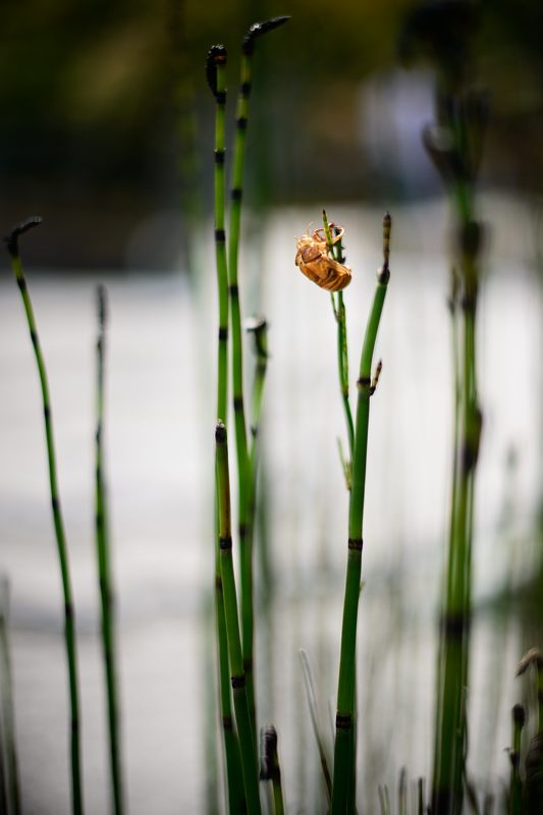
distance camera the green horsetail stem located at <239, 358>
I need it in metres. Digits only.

0.557

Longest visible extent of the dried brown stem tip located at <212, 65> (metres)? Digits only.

0.021

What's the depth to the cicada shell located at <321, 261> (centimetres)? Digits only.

50.5

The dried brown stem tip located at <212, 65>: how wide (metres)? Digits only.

0.007

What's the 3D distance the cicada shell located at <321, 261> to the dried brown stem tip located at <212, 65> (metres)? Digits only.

0.088

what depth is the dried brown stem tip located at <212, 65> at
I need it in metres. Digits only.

0.505

